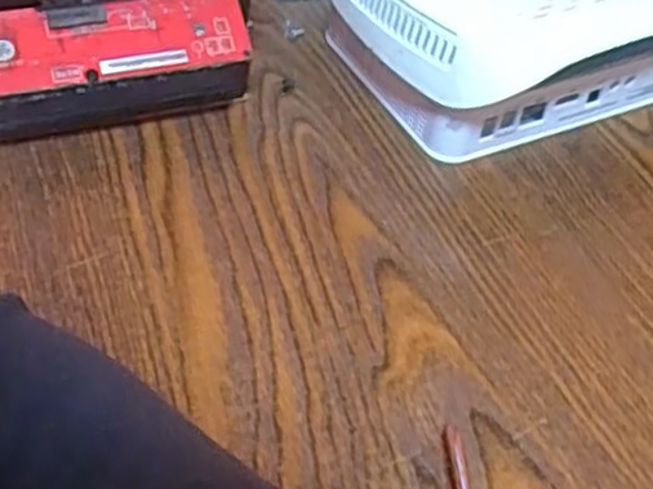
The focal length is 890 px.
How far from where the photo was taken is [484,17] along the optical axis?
14.76 inches

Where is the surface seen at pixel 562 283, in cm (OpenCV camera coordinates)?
(9.6, 1.6, 36.9)

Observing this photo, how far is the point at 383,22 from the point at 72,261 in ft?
0.56

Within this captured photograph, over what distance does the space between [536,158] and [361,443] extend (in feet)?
0.60

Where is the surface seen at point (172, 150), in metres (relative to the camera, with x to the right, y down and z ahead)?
(-0.072, -0.044, 0.415)

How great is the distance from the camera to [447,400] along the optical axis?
32.8 centimetres

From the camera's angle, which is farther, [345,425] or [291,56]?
[291,56]

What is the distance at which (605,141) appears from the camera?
1.434 ft

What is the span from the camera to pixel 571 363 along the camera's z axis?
0.34 meters

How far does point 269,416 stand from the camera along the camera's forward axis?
1.044 feet

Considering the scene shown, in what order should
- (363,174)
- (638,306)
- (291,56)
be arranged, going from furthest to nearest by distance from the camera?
(291,56), (363,174), (638,306)

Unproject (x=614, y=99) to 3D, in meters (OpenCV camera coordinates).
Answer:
(0.142, -0.071, 0.438)

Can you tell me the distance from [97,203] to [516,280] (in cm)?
17.9

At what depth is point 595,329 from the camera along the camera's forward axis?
13.93 inches

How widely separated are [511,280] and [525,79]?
0.275ft

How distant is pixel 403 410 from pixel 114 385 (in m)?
0.11

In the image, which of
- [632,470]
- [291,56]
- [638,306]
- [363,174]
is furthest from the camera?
[291,56]

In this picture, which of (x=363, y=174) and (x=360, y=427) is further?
(x=363, y=174)

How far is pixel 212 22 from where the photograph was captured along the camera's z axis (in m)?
0.41

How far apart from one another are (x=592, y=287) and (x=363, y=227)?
97 mm

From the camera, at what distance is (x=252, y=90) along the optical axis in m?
0.44

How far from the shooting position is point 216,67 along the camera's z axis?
1.337 feet

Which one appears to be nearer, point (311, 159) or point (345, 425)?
point (345, 425)
